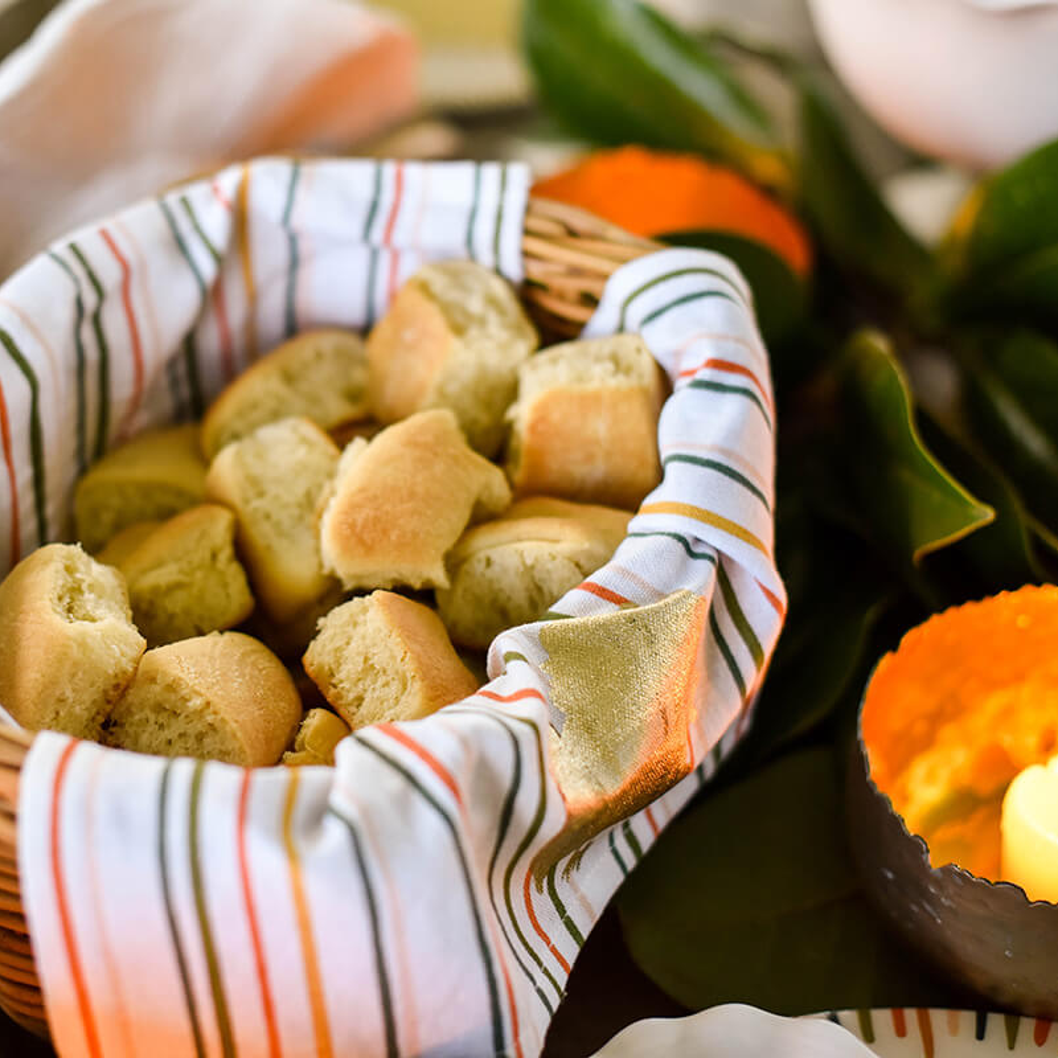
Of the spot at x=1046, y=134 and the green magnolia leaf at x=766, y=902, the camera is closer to the green magnolia leaf at x=766, y=902.
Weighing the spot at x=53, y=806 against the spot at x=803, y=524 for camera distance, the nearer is the spot at x=53, y=806.
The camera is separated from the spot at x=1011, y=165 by 54.2 cm.
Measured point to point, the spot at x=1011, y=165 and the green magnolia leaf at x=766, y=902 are 26.6 cm apart.
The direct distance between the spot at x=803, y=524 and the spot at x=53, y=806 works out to 29.0 cm.
